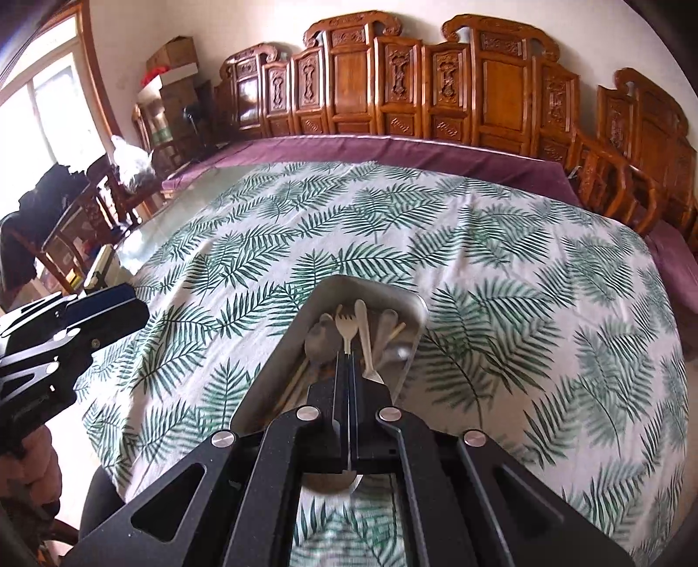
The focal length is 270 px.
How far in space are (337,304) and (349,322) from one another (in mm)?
33

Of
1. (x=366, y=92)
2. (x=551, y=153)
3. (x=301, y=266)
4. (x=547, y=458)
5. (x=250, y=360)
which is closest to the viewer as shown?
(x=547, y=458)

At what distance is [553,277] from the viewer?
319 millimetres

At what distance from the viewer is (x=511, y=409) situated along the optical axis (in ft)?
0.712

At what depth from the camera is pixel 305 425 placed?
7.4cm

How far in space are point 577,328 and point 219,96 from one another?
2.133m

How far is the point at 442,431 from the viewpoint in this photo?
0.718 feet

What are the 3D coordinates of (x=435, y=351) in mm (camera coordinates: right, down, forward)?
(95, 73, 279)

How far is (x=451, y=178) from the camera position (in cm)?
53.3

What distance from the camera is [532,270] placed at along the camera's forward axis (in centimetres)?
33.3

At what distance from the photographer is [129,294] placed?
0.429ft

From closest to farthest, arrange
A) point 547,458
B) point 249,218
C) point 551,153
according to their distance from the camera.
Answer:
point 547,458 < point 249,218 < point 551,153

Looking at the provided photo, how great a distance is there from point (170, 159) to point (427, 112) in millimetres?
1497

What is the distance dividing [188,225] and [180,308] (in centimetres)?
28.8

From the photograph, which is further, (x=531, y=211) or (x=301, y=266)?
(x=531, y=211)

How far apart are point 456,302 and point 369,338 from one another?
121 mm

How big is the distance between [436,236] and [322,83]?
3.974 feet

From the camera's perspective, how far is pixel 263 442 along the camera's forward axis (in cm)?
6.4

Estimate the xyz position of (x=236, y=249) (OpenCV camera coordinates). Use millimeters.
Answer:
(-202, -62, 453)

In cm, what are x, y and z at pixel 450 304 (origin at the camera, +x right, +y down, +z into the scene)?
(12.5, 2.5, 31.7)

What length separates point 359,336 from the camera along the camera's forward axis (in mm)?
288

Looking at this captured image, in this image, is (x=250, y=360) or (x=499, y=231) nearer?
(x=250, y=360)
